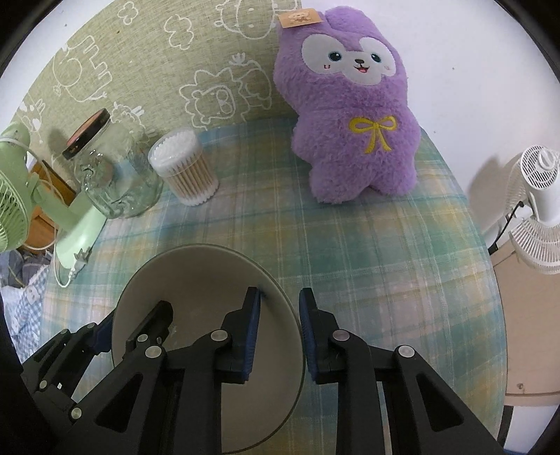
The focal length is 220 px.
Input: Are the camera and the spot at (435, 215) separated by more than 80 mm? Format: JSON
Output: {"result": true}
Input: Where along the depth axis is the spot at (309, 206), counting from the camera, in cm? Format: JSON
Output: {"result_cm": 21.1}
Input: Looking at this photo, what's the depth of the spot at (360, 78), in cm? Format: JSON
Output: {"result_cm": 13.1}
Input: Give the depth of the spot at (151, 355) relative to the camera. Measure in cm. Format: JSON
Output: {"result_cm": 6.0}
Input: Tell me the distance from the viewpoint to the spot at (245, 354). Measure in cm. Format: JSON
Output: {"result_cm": 7.0}
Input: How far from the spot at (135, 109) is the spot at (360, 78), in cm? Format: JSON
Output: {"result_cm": 30.5}
